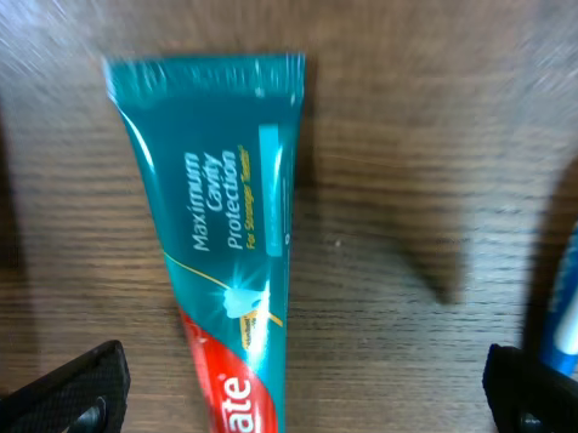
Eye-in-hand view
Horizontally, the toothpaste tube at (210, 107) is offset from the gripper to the left.
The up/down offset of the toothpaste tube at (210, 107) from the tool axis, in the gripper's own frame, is 5.9cm up.
